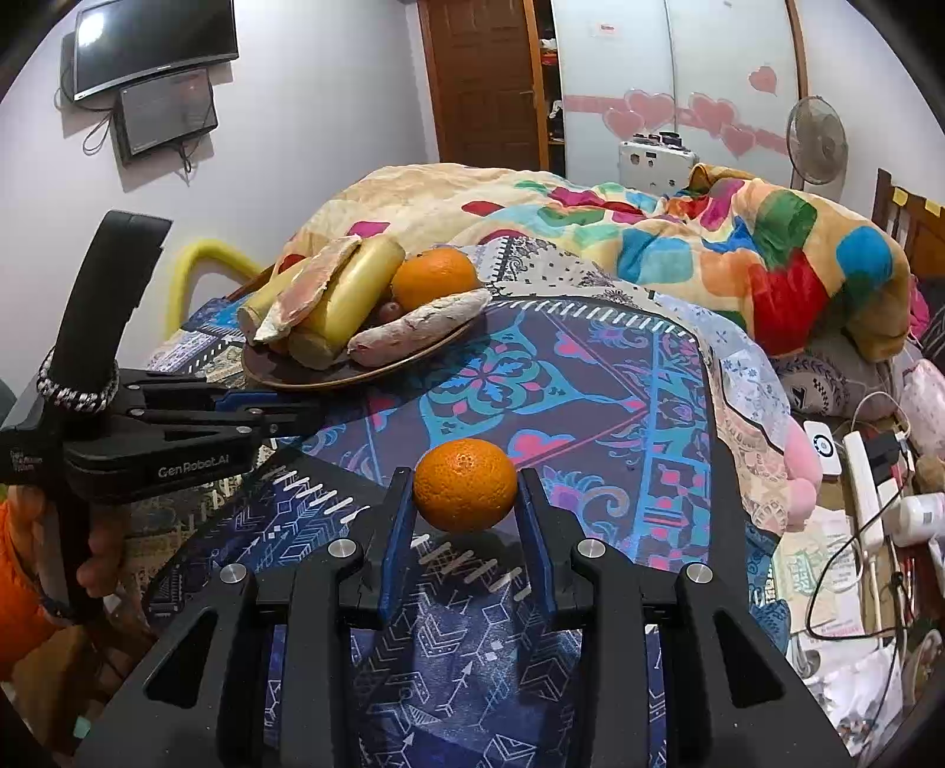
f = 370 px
gripper aperture needed for the small orange located at 464,484? 0.03 metres.
Identify the one closer to the camera: the small orange located at 464,484 or the brown plate. The small orange.
